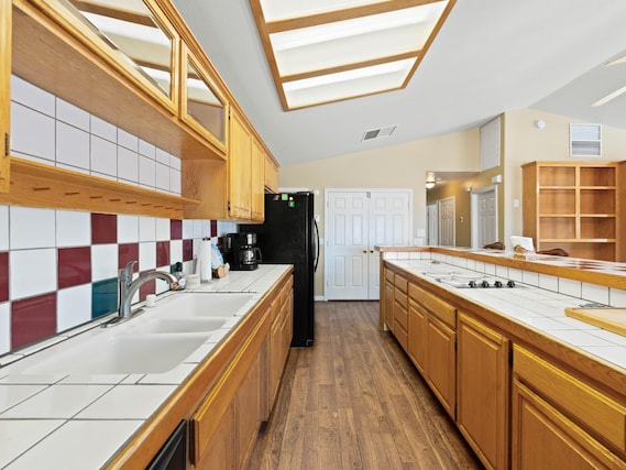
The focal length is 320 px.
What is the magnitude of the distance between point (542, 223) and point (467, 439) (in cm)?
464

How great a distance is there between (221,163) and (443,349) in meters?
1.79

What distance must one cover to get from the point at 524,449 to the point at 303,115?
3.27 metres

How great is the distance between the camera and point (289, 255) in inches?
131

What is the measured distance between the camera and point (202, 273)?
85.3 inches

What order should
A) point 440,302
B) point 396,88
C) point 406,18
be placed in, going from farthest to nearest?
1. point 396,88
2. point 406,18
3. point 440,302

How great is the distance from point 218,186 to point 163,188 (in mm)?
311

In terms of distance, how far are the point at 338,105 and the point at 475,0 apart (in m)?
1.56

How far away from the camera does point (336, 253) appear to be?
18.7ft

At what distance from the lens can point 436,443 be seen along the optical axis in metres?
1.77

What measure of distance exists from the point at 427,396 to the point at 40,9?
2.69 meters

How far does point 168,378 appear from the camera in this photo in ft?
2.54

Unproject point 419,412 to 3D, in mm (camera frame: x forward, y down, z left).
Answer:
(2081, 1179, -715)

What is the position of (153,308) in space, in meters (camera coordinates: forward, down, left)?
(1.49, 0.34, 0.73)

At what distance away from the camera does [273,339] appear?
2.06 m

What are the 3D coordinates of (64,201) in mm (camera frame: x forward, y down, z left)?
(1115, -112, 839)

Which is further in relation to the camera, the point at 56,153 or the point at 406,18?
the point at 406,18

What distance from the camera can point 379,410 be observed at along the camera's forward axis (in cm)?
212

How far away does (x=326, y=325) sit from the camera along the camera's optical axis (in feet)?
13.6

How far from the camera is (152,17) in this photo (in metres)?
1.12

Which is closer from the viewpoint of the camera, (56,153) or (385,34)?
(56,153)

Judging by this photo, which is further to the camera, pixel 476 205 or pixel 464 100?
pixel 476 205

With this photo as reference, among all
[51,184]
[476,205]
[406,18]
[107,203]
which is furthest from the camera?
[476,205]
